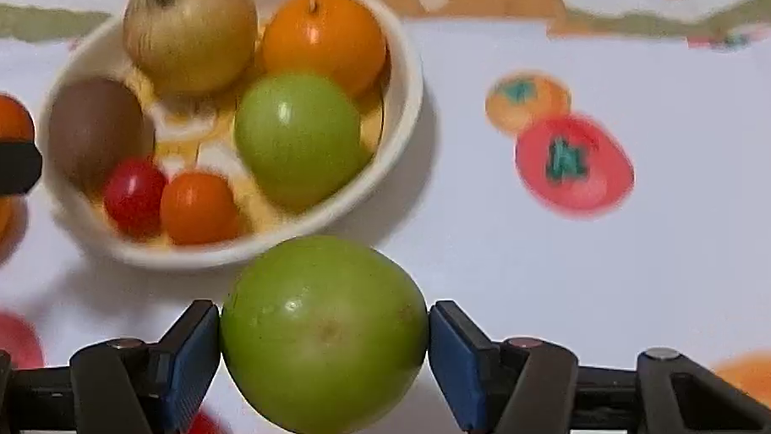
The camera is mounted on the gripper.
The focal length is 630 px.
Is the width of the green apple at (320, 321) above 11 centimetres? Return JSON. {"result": false}
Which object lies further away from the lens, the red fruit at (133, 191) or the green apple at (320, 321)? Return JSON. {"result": "red fruit"}
